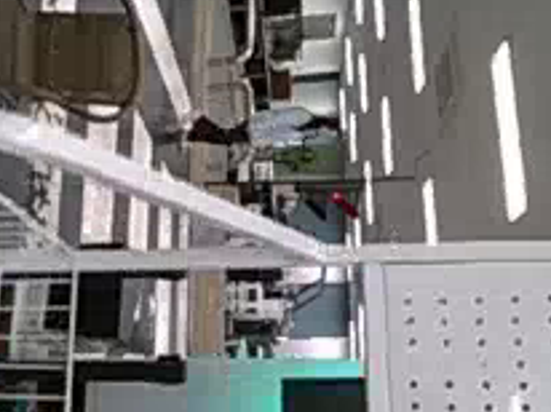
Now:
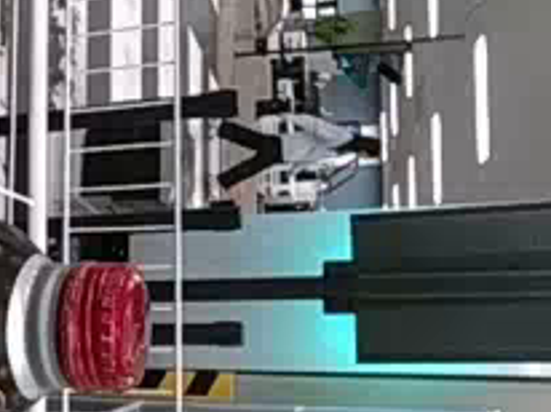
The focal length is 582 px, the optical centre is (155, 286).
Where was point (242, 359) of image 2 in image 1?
out of view
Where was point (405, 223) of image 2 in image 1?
[328, 391]
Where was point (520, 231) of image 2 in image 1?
hidden
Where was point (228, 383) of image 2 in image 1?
out of view
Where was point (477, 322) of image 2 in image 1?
out of view
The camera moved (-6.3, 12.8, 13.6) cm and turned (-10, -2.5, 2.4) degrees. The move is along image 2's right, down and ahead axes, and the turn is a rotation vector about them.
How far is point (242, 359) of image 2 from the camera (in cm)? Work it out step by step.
Match in image 1: out of view, so can't triangulate
Estimated depth: about 196.9 cm
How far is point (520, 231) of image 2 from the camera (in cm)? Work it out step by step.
Match in image 1: hidden, so can't triangulate
Estimated depth: about 118.8 cm
